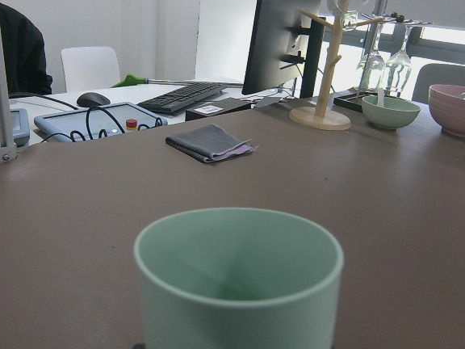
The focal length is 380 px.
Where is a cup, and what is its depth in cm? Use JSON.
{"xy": [238, 276], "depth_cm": 17.5}
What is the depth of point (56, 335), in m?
0.303
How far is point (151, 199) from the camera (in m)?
0.513
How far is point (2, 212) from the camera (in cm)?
45.5
